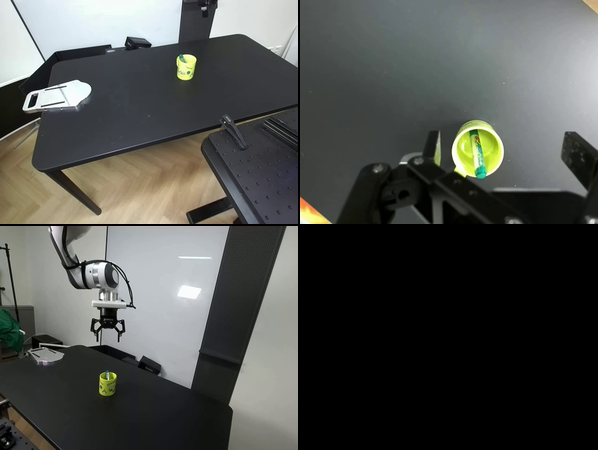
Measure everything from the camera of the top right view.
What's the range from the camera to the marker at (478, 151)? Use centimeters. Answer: About 39.3 cm
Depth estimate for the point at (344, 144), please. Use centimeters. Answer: About 49.9 cm
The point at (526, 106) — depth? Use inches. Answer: About 17.9 in
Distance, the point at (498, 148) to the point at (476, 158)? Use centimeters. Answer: About 4.2 cm
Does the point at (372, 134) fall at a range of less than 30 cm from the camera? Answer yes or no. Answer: No
